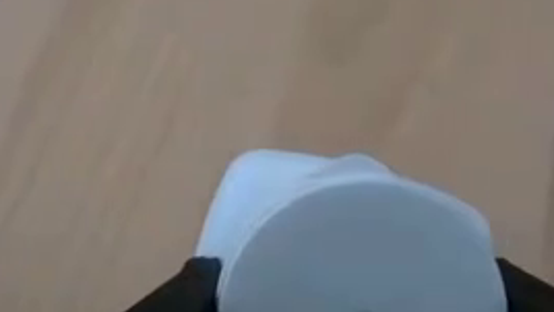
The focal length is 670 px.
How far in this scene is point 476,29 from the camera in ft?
0.638

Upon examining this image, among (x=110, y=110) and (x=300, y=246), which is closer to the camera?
(x=300, y=246)

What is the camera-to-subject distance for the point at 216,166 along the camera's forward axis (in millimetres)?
189

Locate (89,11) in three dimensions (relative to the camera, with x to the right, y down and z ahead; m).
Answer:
(-0.060, -0.046, 0.217)

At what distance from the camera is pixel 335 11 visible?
0.204 metres

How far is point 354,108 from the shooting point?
0.190 m

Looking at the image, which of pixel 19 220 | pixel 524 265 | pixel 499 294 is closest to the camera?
pixel 499 294

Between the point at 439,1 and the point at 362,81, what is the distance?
0.035 metres

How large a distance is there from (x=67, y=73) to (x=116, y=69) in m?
0.016

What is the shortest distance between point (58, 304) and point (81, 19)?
0.091 metres

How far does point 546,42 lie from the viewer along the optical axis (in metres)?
0.190

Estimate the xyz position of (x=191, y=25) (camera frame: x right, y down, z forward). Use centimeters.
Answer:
(-2.6, -4.0, 21.0)

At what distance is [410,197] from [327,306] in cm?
1.8

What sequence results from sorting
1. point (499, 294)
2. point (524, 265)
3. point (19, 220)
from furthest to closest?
point (19, 220), point (524, 265), point (499, 294)

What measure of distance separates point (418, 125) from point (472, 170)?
19mm

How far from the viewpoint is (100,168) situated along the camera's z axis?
0.194m

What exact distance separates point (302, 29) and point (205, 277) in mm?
122

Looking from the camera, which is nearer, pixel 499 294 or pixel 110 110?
pixel 499 294

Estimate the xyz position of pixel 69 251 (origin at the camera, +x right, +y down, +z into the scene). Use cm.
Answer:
(-5.7, 2.6, 18.5)

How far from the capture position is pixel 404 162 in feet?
0.595

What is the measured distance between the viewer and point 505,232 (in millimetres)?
170

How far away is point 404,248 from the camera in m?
0.089
